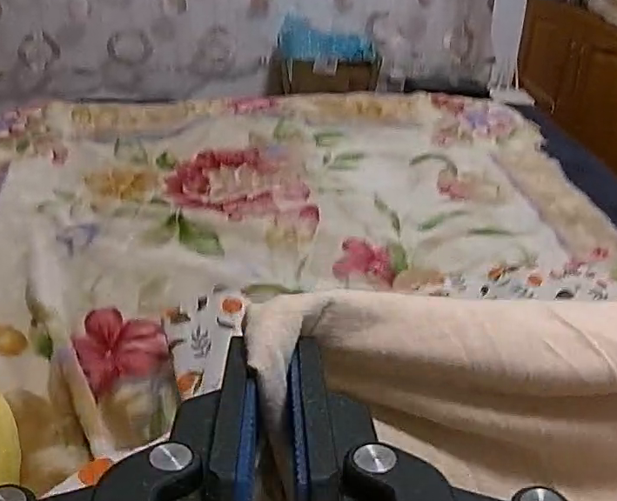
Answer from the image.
Find the peach-coloured soft cloth garment and give the pixel. If something is missing from the image, reply 'can't see it'.
592,423
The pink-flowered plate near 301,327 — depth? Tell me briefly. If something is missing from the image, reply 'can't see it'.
can't see it
